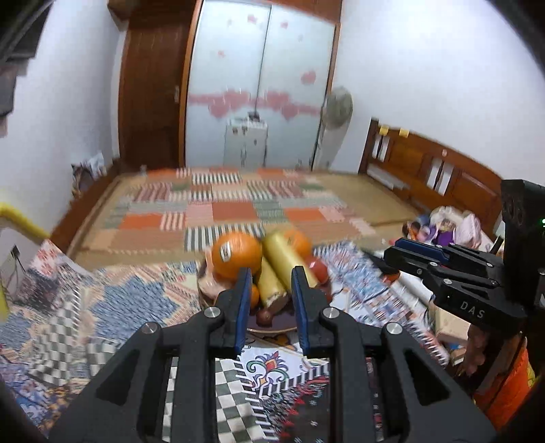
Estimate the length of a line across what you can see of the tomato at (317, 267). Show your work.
Actual size ≈ 4.3 cm
Opposite edges: (310, 256), (327, 281)
Size in the image = √((327 - 310)² + (281 - 256)²) = 30 px
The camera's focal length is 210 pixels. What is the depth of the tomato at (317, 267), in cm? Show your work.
Depth = focal length · actual size / size in the image = 210 · 4.3 / 30 = 30.1 cm
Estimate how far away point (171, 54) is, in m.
1.658
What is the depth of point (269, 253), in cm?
28.4
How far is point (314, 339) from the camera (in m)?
0.066
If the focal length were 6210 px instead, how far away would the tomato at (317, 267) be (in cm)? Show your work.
Depth = focal length · actual size / size in the image = 6210 · 4.3 / 30 = 890.1 cm
